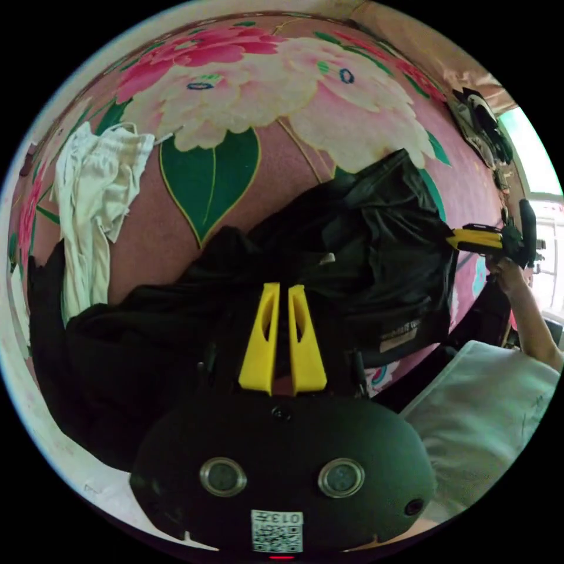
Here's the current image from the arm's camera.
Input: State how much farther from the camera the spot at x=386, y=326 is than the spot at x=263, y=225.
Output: 0.041 m.
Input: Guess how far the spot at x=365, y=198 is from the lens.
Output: 0.213 m.
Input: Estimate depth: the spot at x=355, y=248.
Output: 0.220 m.
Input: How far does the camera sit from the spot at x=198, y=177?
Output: 0.179 m.
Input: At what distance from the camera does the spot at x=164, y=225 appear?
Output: 0.181 m.
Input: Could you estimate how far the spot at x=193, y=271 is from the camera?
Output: 0.191 m.
